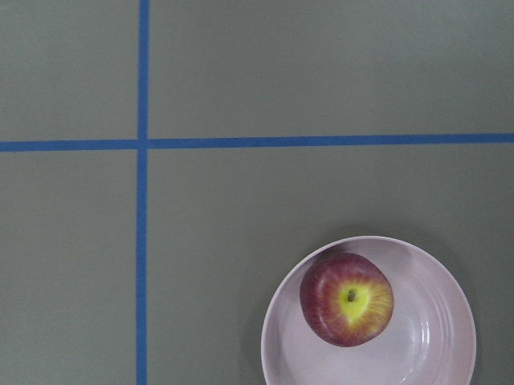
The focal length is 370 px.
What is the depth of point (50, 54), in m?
0.38
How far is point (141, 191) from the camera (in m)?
0.37
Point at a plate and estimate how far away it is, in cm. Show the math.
Position in the image: (426, 346)
Edges: (267, 310), (470, 310)
Apparent size = 470 - 267 = 203 px
Physical size ≈ 19.2 cm
Depth = focal length * physical size / apparent size = 370 * 19.2 / 203 = 35.0 cm
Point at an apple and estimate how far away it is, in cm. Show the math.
Position in the image: (347, 302)
Edges: (317, 334), (373, 265)
Apparent size = sqrt((373 - 317)^2 + (334 - 265)^2) = 89 px
Physical size ≈ 7.4 cm
Depth = focal length * physical size / apparent size = 370 * 7.4 / 89 = 30.8 cm
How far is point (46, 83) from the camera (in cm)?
37.3
